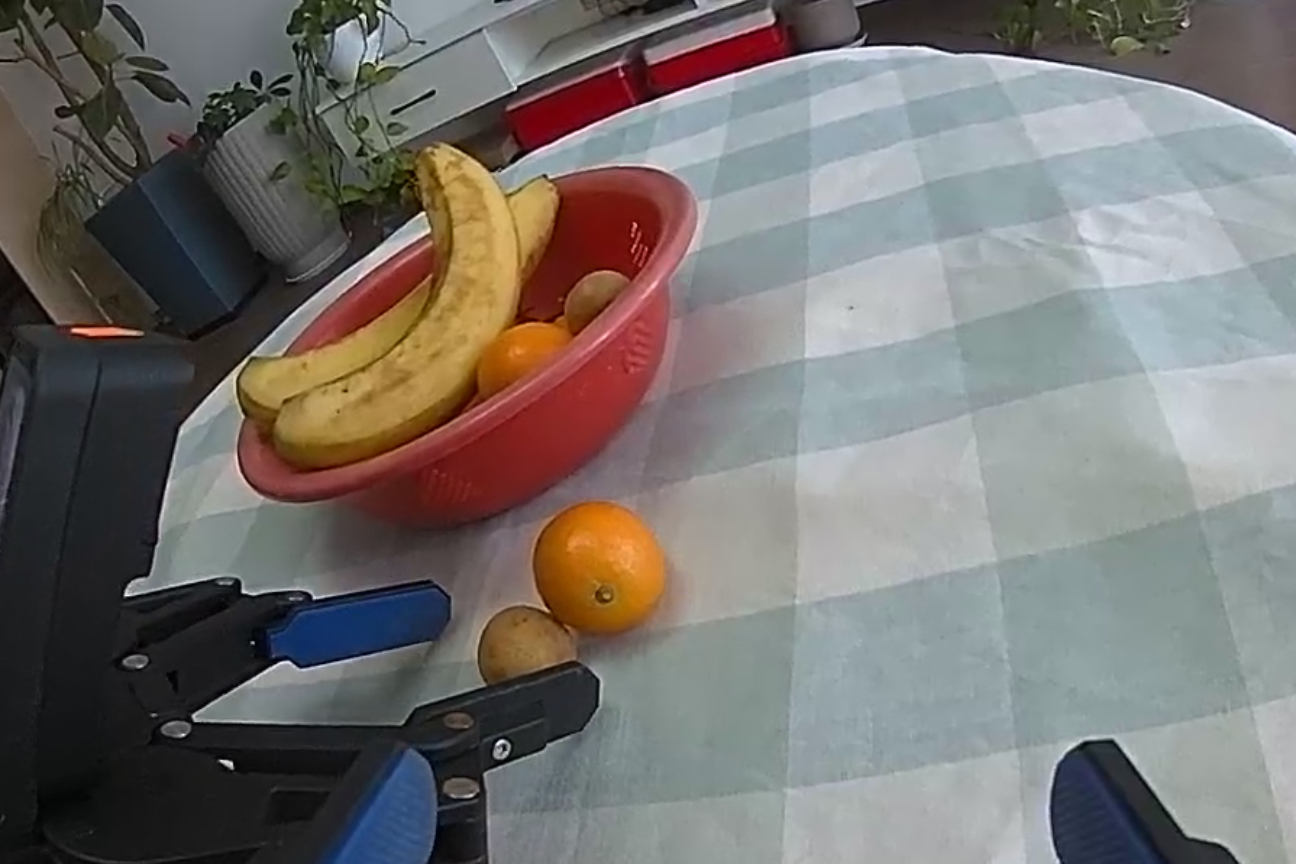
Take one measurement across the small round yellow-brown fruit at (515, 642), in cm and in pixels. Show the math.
Physical size ~ 2.4 cm
Edge pixels: (478, 653), (563, 628)
Size in the image = sqrt((563 - 478)**2 + (653 - 628)**2) = 89 px
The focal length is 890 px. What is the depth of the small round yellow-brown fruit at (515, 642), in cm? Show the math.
Depth = focal length * physical size / size in the image = 890 * 2.4 / 89 = 24.0 cm
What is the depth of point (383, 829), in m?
0.10
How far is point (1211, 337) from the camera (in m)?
0.24
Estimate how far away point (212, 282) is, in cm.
222.6
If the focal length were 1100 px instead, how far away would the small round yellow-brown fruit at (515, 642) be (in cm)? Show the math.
Depth = focal length * physical size / size in the image = 1100 * 2.4 / 89 = 29.7 cm
